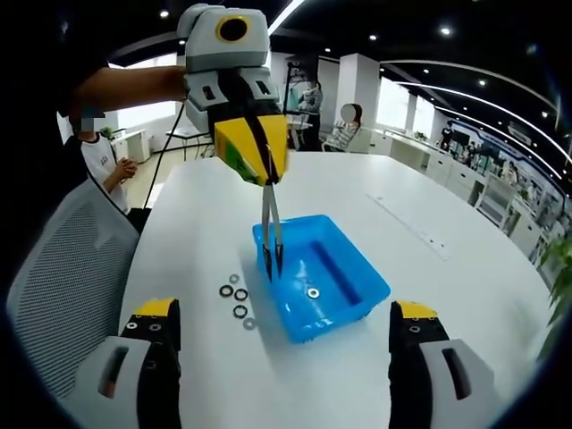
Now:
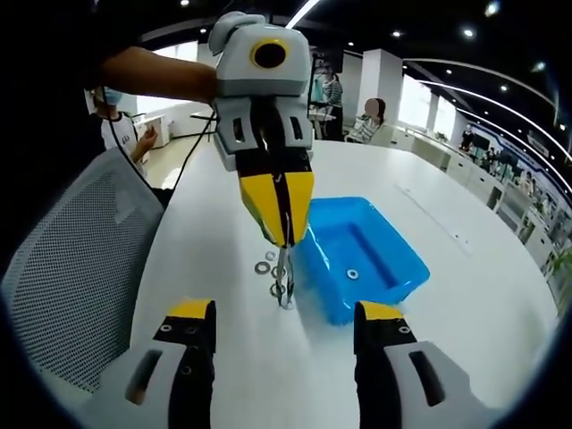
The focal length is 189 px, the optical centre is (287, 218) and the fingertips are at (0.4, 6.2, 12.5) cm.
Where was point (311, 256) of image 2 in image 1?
[273, 276]
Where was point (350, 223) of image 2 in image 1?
[314, 241]
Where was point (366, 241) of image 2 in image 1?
[329, 258]
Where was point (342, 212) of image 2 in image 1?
[305, 231]
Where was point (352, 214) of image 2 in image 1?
[315, 231]
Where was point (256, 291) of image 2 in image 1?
[220, 313]
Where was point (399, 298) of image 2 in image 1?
[362, 313]
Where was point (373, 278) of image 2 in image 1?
[335, 295]
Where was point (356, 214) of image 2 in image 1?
[319, 232]
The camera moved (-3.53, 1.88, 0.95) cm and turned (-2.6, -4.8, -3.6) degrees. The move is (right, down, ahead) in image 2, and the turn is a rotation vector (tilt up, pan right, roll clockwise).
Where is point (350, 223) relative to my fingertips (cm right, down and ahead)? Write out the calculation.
In image 1: (314, 241)
Lens distortion: too large to triangulate
Depth by eye ≈ 30.1 cm
Right of the camera ≈ 10.5 cm
Down from the camera ≈ 0.9 cm
Offset = (right, down, depth) - fingertips = (10.5, 0.9, 30.1) - (0.4, 6.2, 12.5) = (10.1, -5.3, 17.6) cm
Between the fingers? no
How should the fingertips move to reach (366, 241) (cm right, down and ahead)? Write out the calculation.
In image 1: (329, 258)
Lens distortion: too large to triangulate
Depth by eye ≈ 27.2 cm
Right of the camera ≈ 12.2 cm
Down from the camera ≈ 3.6 cm
Offset = (right, down, depth) - fingertips = (12.2, 3.6, 27.2) - (0.4, 6.2, 12.5) = (11.8, -2.6, 14.7) cm
Between the fingers? no
